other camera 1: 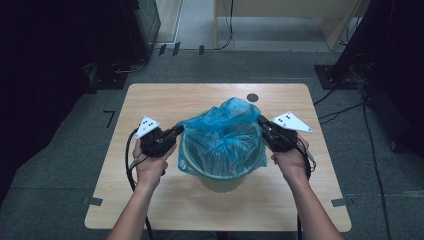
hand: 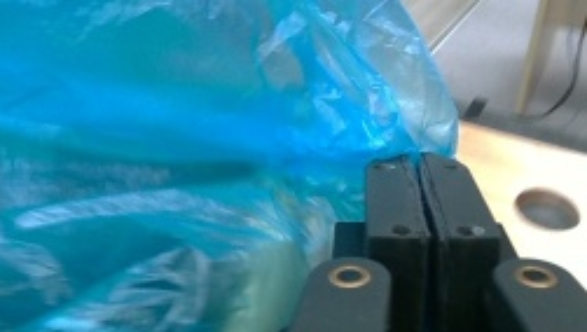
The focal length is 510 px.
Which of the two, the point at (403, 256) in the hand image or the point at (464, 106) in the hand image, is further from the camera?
the point at (464, 106) in the hand image
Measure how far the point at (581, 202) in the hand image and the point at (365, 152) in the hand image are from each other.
328 mm
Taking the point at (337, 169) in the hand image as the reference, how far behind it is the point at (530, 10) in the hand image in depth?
2288 mm
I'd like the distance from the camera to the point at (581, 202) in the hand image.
369 mm
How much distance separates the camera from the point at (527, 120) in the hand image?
1645 mm
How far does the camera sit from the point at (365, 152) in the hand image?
117 mm
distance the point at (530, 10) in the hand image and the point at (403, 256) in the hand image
2732 mm
